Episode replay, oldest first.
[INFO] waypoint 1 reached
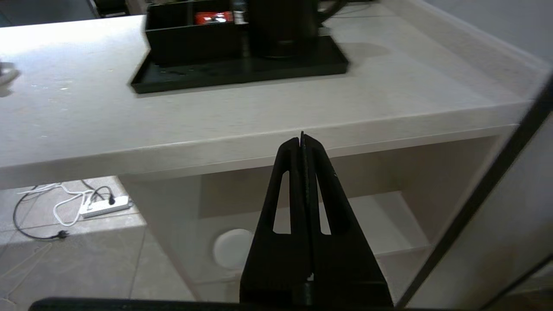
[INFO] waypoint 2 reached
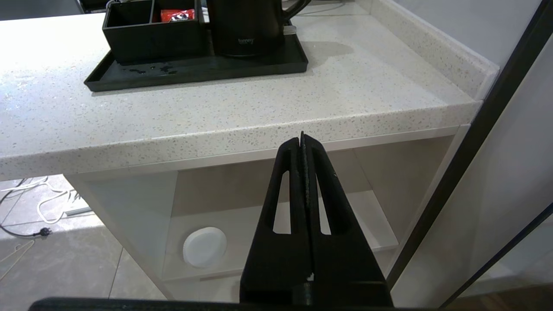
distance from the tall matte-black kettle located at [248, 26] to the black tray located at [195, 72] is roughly 4.6in
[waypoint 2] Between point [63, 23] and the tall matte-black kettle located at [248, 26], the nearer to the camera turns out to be the tall matte-black kettle located at [248, 26].
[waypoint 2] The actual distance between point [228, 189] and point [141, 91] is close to 15.0in.
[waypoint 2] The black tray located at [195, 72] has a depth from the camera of 17.5in.
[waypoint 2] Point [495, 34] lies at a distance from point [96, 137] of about 20.5in.
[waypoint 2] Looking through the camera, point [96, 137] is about 13.7in away.
